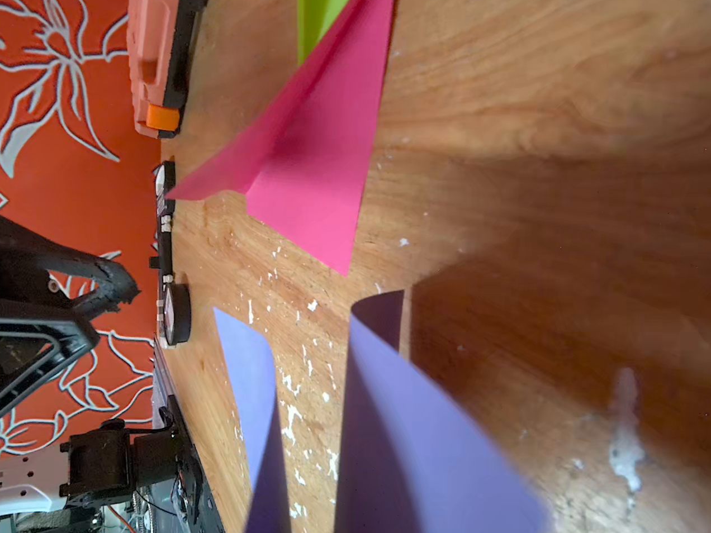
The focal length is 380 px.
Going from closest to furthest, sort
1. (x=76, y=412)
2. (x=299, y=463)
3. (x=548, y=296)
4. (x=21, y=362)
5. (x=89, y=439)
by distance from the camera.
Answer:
1. (x=548, y=296)
2. (x=21, y=362)
3. (x=299, y=463)
4. (x=89, y=439)
5. (x=76, y=412)

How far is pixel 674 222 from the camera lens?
97mm

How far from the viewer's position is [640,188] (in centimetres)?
10.2

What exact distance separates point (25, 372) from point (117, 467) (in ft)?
1.19

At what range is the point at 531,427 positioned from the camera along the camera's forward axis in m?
0.12

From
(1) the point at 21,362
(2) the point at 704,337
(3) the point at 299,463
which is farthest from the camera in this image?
(3) the point at 299,463

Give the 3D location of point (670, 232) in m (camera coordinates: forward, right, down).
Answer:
(0.097, 0.072, -0.007)

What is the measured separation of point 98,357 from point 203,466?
453 millimetres

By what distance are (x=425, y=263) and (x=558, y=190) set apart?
0.05 m

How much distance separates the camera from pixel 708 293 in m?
0.09

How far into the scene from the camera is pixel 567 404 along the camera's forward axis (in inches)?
4.45

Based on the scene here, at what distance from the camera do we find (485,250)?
0.14 metres

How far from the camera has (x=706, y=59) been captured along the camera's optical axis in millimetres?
93

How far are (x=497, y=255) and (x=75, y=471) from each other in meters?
0.52

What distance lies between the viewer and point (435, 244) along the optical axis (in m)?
0.15

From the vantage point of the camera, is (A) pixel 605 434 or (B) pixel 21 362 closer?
(A) pixel 605 434

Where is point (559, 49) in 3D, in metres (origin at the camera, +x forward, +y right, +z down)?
(0.118, 0.057, -0.057)

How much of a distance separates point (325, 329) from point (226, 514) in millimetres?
273

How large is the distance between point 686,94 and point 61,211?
809mm

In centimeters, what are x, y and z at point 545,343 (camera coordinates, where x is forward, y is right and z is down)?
(11.8, 5.5, 2.2)

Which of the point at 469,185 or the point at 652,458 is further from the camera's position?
the point at 469,185

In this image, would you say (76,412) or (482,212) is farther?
(76,412)

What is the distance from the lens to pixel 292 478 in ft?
0.80
